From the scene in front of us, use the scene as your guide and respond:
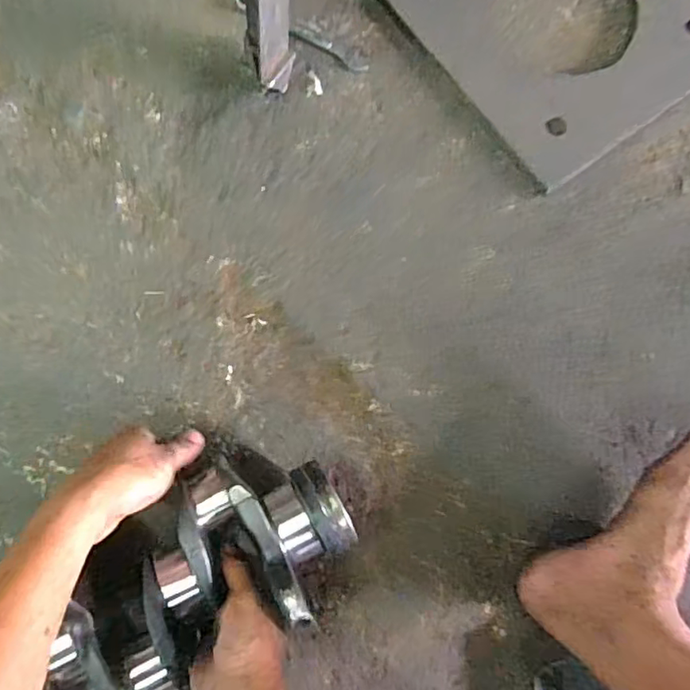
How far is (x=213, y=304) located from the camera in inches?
22.74

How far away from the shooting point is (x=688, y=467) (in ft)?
1.674

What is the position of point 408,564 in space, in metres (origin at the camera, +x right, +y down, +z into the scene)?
(0.058, 0.213, 0.555)

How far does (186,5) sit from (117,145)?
0.578 ft

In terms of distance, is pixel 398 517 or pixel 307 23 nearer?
pixel 398 517

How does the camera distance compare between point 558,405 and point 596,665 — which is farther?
point 558,405

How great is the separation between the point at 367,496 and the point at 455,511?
0.297ft

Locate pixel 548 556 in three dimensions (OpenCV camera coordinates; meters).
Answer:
(0.177, 0.189, 0.525)

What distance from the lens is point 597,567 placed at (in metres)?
0.499

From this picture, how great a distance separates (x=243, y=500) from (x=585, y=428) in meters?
0.362

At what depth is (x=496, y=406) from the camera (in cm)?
59.1

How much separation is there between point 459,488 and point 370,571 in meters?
0.120

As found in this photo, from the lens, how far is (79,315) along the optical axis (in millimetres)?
567

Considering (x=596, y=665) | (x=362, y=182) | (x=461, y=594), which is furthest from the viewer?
(x=362, y=182)

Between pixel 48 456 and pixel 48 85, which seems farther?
pixel 48 85

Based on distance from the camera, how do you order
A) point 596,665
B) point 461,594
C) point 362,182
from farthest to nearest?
1. point 362,182
2. point 461,594
3. point 596,665

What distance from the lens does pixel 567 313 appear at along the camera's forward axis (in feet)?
2.009

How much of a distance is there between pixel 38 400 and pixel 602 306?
1.907 ft

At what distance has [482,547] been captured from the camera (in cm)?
57.0

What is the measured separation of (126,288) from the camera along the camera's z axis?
22.75 inches

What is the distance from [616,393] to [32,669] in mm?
568

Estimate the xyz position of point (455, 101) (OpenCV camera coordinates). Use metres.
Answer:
(0.111, -0.255, 0.634)

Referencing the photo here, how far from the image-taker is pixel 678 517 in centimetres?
50.3
